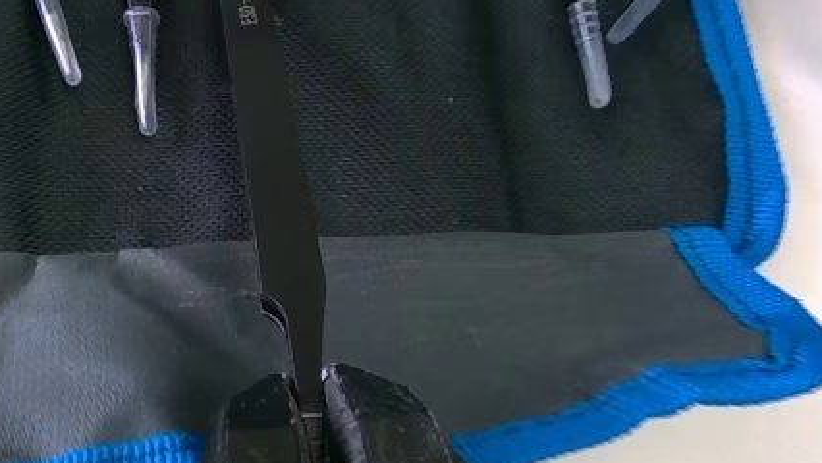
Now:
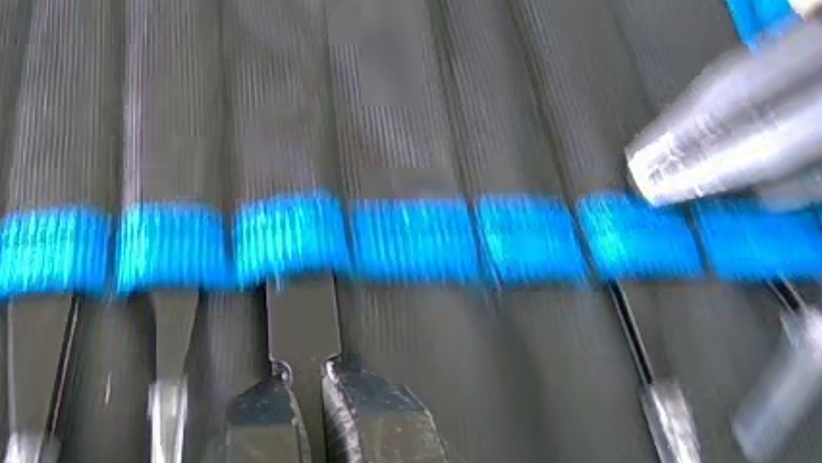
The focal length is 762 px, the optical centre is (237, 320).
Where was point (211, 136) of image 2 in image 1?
out of view
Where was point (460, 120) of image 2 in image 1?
out of view
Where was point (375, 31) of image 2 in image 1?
out of view
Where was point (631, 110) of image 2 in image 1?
out of view
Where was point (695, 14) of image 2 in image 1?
out of view
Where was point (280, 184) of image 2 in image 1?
out of view
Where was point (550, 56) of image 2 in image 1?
out of view
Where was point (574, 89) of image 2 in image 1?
out of view
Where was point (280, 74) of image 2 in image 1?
out of view
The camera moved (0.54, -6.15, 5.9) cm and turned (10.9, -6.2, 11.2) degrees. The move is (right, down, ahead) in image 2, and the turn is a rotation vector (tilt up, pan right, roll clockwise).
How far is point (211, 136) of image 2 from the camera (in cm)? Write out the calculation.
In image 1: out of view, so can't triangulate
Depth by eye ≈ 12.7 cm
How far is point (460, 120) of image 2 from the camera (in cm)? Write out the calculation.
In image 1: out of view, so can't triangulate
Depth by eye ≈ 12.8 cm
